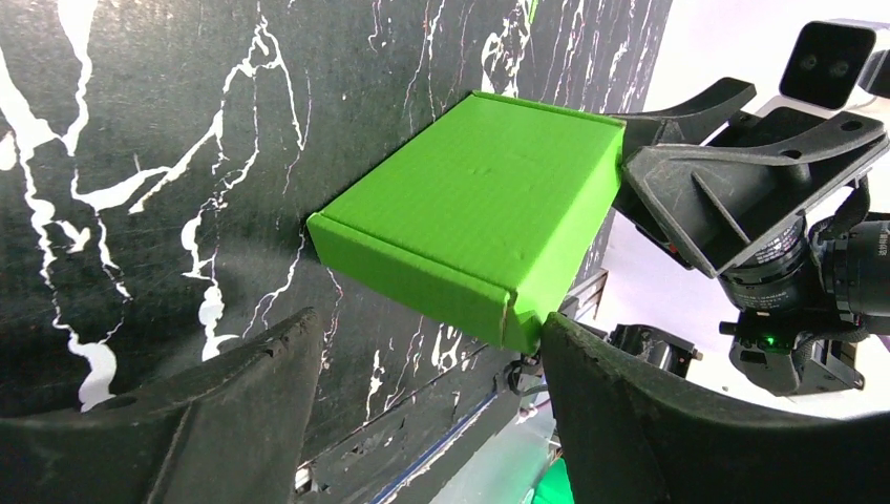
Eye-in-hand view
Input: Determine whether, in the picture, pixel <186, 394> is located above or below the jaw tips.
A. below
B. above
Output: A
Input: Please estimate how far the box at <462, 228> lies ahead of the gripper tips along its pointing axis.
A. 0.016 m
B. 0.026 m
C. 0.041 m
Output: B
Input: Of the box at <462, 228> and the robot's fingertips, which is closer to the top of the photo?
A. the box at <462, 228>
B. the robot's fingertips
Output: A
